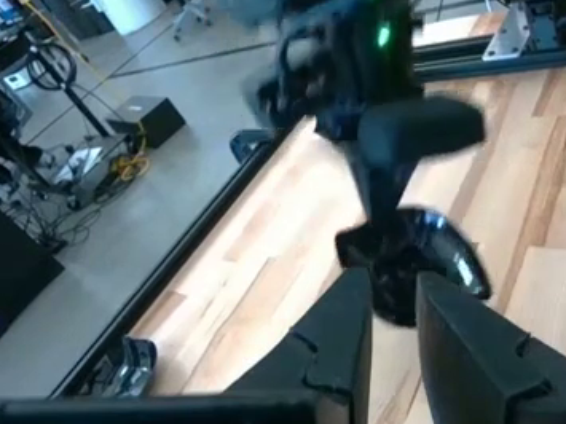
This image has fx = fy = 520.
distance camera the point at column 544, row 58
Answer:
570 millimeters
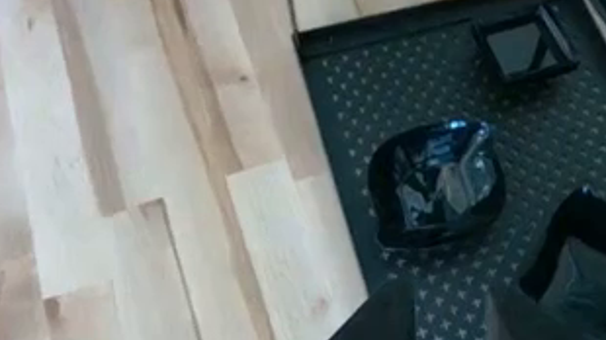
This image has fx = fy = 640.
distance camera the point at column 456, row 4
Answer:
498 millimeters
